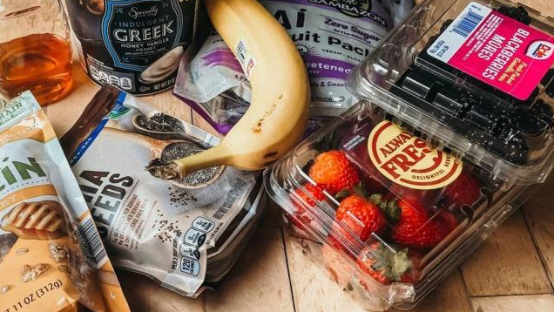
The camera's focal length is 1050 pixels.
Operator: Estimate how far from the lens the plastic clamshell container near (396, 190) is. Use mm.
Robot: 657 mm.
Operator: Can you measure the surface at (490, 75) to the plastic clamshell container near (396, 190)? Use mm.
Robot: 93 mm.
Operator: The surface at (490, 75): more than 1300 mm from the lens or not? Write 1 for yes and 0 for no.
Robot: 0
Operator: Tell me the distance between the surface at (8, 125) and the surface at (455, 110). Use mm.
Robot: 287 mm.
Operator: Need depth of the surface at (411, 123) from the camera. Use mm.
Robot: 669 mm.
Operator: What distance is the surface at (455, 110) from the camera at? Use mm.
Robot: 654 mm.
